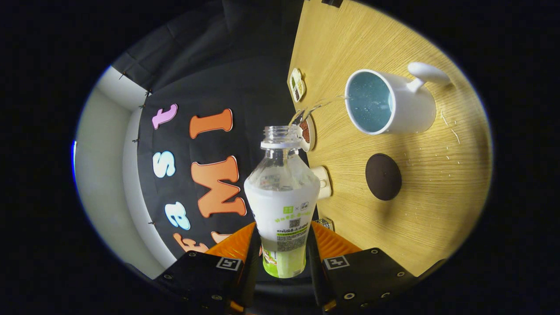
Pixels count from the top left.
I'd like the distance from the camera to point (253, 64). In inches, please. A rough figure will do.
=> 34
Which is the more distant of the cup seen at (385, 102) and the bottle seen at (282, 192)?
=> cup
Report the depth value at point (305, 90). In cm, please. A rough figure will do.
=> 57
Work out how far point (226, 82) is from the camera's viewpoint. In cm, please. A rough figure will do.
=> 83
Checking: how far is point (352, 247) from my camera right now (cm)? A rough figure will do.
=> 8
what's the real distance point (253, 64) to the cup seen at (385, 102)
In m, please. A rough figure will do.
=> 1.06
